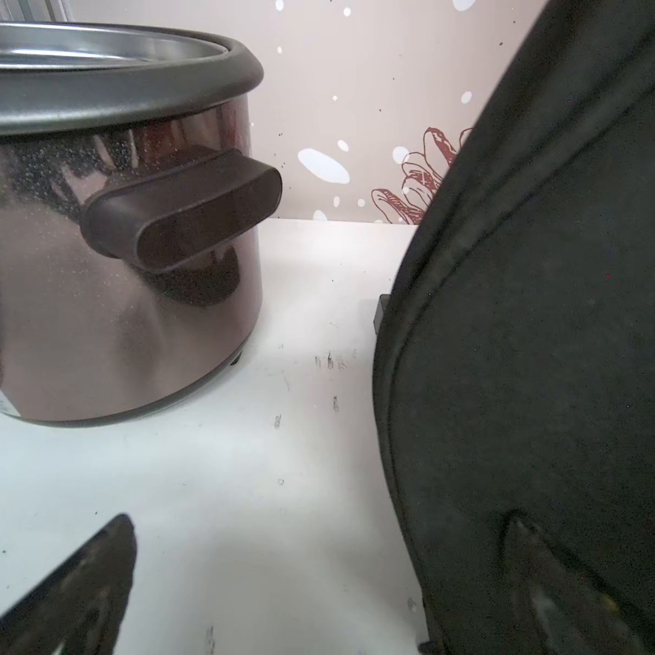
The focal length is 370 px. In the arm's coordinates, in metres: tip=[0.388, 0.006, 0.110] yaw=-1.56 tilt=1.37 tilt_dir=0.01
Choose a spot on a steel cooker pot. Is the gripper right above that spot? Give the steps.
Steel cooker pot: pixel (28, 169)
Going straight down, the gripper lands at: (311, 641)
Error right in the picture ≈ -0.096 m
Error up in the picture ≈ 0.079 m
Picture right, in the arm's axes = (cos(yaw), sin(yaw)) = (cos(-1.56), sin(-1.56)) = (0.011, -1.000)
Picture up, in the arm's axes = (-sin(yaw), cos(yaw)) = (1.000, 0.011)
Move = error right × picture right + error up × picture up = -0.096 × (0.011, -1.000) + 0.079 × (1.000, 0.011) = (0.078, 0.097) m
Goal = tip + move = (0.388, 0.006) + (0.078, 0.097) = (0.466, 0.103) m
Distance to move = √(0.078² + 0.097²) = 0.124 m
Lined up (within 0.02 m)? 0.124 ≥ 0.02, so no
